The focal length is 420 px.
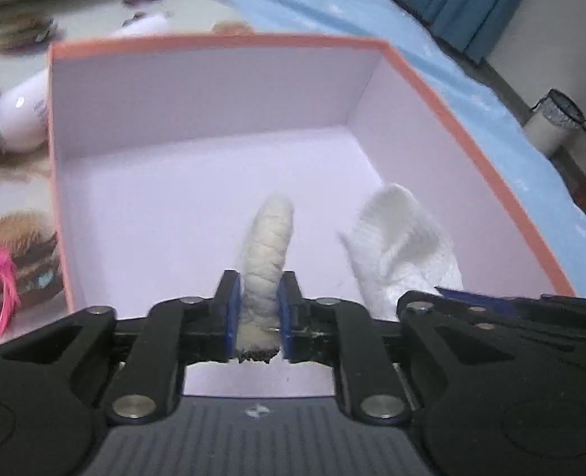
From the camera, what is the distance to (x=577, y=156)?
1.75m

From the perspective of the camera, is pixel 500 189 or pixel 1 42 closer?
pixel 500 189

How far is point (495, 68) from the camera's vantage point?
1.97 meters

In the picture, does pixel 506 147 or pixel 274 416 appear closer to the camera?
pixel 274 416

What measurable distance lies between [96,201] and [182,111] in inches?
4.19

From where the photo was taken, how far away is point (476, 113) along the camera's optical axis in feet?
1.92

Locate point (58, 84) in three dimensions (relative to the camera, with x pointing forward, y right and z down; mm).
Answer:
(253, -168, -106)

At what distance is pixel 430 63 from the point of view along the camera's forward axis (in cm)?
59.4

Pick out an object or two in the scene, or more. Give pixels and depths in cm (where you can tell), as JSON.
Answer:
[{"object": "white bottle", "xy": [24, 109], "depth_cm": 28.2}, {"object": "cloth", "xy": [402, 241]}, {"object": "open salmon-pink box", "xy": [216, 47], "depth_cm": 29.8}, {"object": "cream rope ring", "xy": [269, 247]}]

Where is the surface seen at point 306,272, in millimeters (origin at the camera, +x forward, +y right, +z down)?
(346, 11, 29)

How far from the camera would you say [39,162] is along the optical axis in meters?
0.32

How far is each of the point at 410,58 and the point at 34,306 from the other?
59.3 centimetres

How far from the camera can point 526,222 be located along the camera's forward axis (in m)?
0.29

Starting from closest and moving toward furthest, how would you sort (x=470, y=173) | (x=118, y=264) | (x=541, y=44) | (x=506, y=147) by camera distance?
(x=118, y=264), (x=470, y=173), (x=506, y=147), (x=541, y=44)

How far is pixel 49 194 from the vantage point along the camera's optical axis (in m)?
0.31

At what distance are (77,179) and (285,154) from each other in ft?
0.65

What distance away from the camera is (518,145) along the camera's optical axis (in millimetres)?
592

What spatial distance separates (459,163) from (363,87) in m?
0.14
